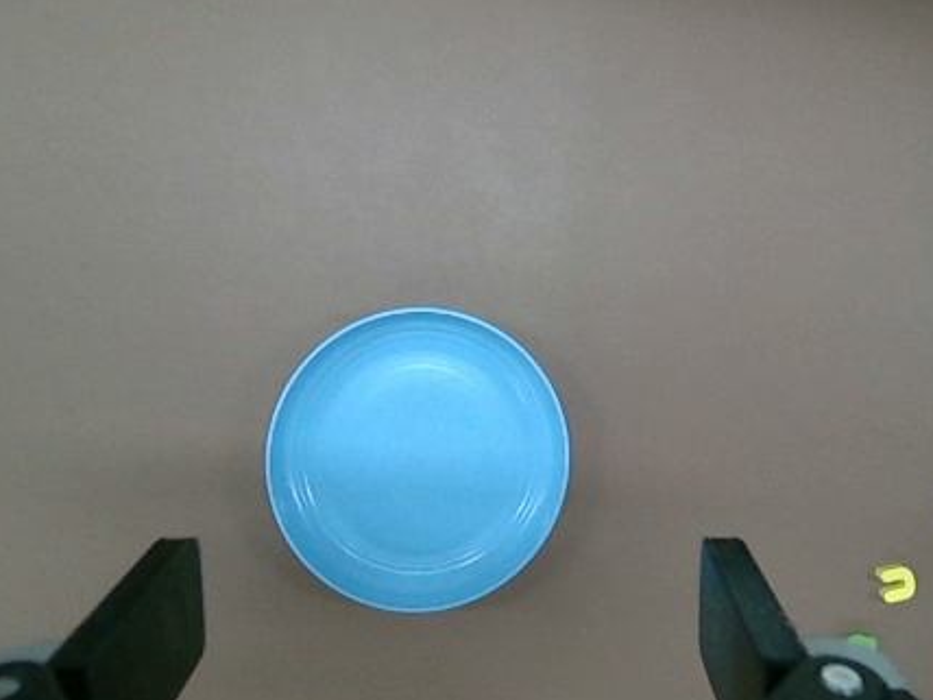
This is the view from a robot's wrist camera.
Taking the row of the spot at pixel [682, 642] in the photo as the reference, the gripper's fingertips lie above it.
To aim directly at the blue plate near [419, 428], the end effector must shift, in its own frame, down.
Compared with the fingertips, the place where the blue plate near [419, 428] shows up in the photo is higher.
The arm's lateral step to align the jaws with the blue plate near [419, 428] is 4.9 centimetres to the left.
